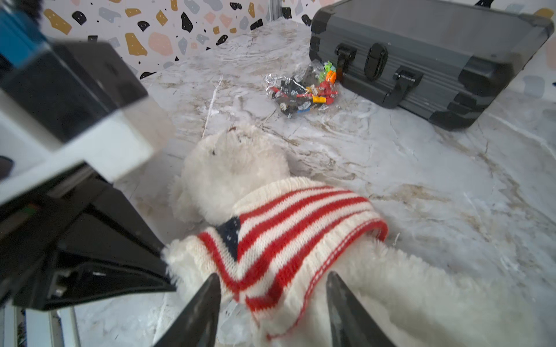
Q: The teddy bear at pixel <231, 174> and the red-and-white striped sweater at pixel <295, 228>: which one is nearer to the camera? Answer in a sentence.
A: The red-and-white striped sweater is nearer.
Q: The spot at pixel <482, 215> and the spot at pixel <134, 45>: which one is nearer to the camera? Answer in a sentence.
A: The spot at pixel <482, 215> is nearer.
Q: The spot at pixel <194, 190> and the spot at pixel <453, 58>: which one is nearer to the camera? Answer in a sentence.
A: The spot at pixel <194, 190> is nearer.
